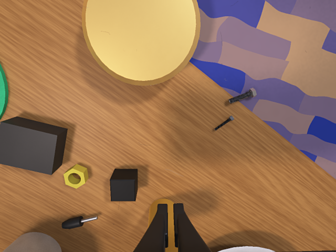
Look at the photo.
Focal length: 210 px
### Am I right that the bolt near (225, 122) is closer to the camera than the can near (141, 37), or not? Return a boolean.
False

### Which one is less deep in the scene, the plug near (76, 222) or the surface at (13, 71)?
The surface at (13, 71)

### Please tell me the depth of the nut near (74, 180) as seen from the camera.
About 0.209 m

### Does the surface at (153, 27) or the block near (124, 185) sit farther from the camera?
The block near (124, 185)

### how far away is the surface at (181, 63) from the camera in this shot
About 0.153 m

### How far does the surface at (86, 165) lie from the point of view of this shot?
About 0.210 m

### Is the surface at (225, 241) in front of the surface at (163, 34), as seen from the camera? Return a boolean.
False

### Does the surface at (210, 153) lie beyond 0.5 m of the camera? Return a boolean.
False

